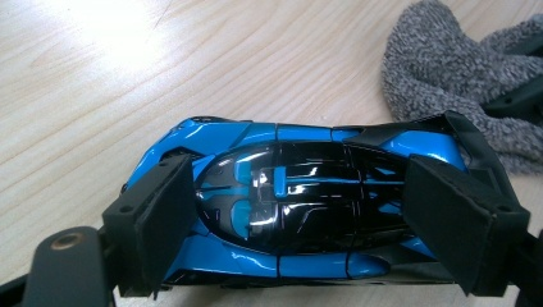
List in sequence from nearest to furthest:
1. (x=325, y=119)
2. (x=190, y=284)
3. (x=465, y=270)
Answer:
(x=465, y=270) < (x=190, y=284) < (x=325, y=119)

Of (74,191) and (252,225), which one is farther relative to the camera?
(74,191)

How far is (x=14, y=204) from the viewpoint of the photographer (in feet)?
0.392

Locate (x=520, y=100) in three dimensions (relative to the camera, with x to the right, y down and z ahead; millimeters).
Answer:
(116, -25, 129)

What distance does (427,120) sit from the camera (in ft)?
0.399

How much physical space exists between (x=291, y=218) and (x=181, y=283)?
4.1 centimetres

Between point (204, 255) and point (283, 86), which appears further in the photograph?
point (283, 86)

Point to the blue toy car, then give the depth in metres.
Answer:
(288, 197), 0.095 metres

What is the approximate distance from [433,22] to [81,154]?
0.196 metres

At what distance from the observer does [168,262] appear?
0.072 metres

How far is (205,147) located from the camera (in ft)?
0.375

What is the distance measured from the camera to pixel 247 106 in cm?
15.4

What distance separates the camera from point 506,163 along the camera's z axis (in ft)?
0.469

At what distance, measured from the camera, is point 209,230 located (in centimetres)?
9.5

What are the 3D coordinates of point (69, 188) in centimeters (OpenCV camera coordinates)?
(-9.1, 1.6, 12.5)

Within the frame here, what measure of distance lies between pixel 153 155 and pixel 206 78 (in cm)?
6.8

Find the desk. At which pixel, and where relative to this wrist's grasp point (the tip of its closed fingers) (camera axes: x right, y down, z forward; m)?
(96, 77), offset (-0.108, -0.050, 0.042)

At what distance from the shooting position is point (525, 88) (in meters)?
0.129

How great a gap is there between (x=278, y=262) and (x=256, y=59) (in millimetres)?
123
